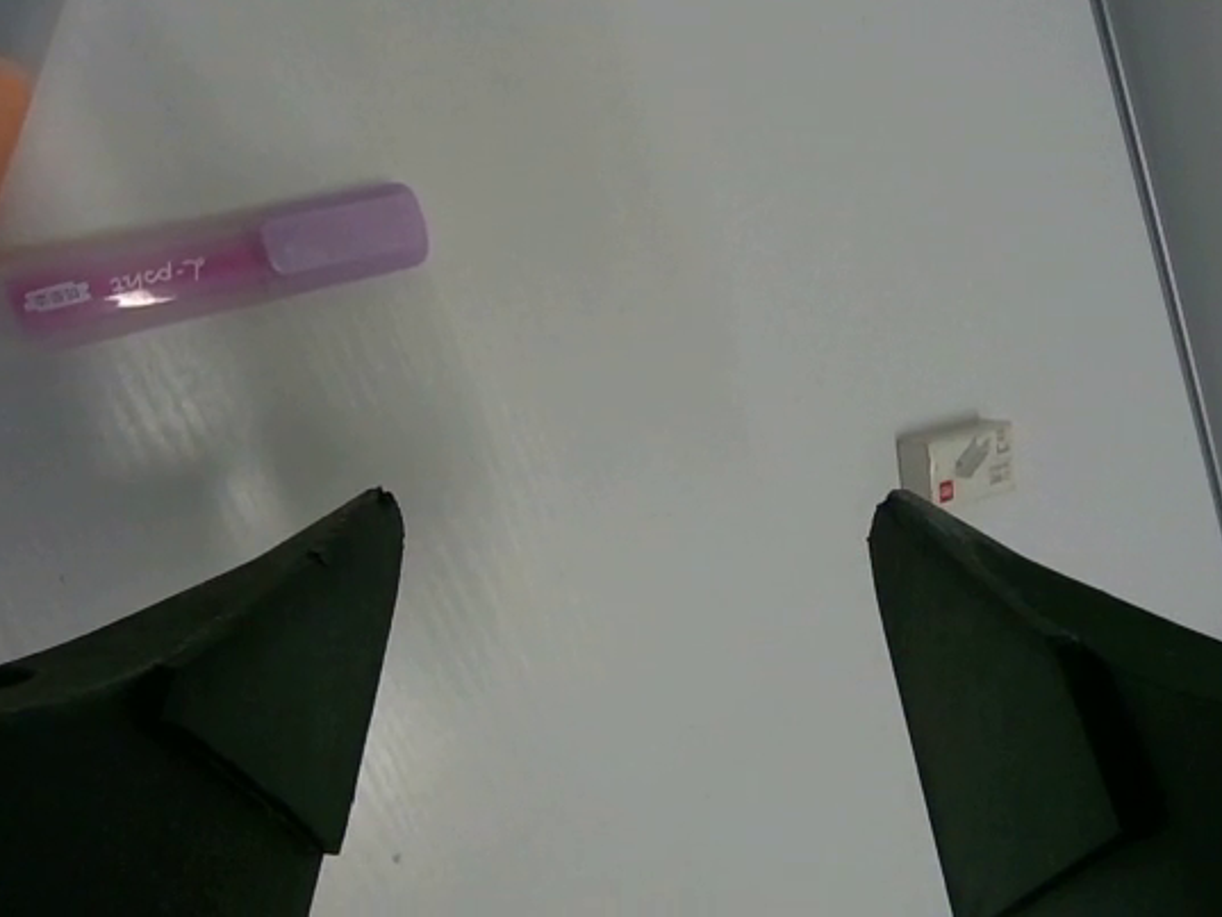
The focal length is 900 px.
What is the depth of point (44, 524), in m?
0.21
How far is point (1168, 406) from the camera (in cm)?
48.9
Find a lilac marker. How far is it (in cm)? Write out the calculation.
Location: (98, 290)
Edges: (157, 229), (174, 319)
Size in pixels = √((174 - 157)² + (319 - 229)²) = 92 px
Physical size ≈ 2.2 cm
Depth = focal length × physical size / size in pixels = 900 × 2.2 / 92 = 21.5 cm
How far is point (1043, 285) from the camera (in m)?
0.43
